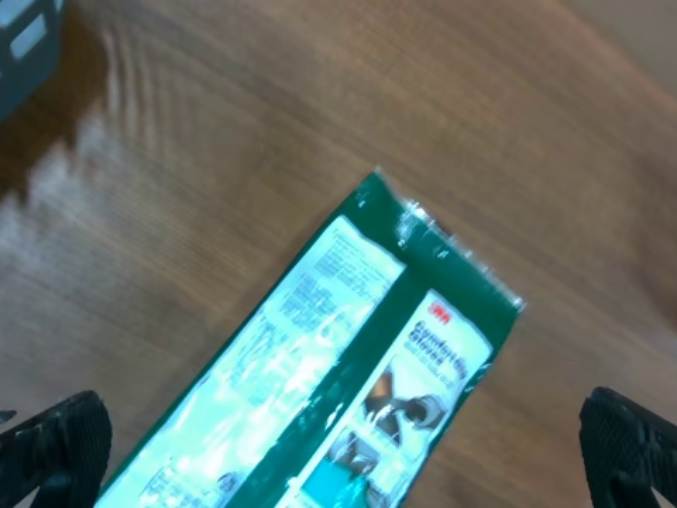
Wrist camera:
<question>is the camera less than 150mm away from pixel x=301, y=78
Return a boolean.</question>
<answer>false</answer>
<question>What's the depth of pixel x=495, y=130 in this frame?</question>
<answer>around 344mm</answer>
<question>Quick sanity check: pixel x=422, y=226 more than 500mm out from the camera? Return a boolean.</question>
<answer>false</answer>
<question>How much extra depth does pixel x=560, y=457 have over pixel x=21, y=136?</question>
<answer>around 56mm</answer>
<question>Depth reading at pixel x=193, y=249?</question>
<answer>around 258mm</answer>
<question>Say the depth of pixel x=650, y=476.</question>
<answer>around 73mm</answer>
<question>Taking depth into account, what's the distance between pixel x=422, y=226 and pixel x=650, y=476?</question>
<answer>around 237mm</answer>
